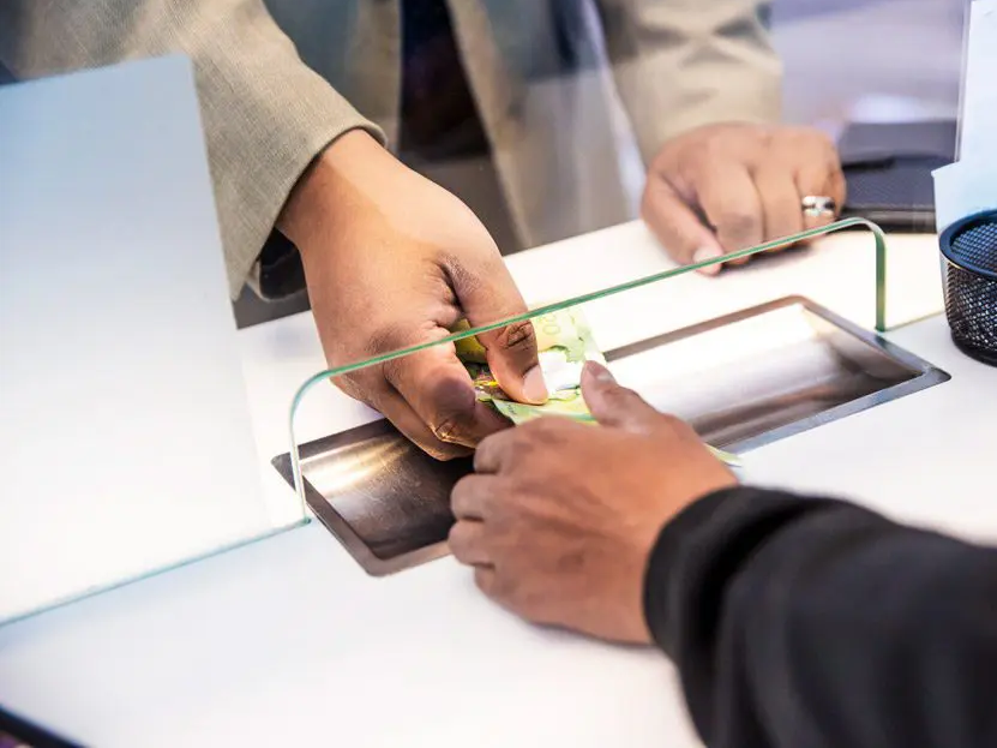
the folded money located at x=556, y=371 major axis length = 0.142 metres
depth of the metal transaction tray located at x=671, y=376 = 0.921 metres
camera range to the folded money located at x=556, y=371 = 0.884 metres
